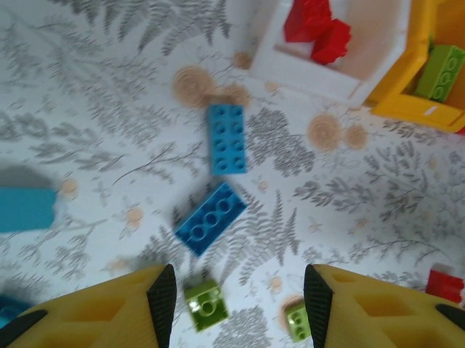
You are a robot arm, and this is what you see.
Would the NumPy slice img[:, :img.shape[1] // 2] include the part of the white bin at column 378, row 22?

no

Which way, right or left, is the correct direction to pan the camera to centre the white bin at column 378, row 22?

right

